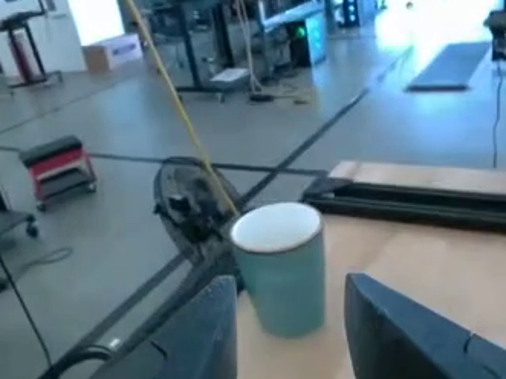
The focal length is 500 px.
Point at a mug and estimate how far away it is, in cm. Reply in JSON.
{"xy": [280, 268], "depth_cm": 46.3}
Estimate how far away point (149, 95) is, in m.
5.174
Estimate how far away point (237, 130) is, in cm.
384.7
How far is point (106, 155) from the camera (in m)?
3.839
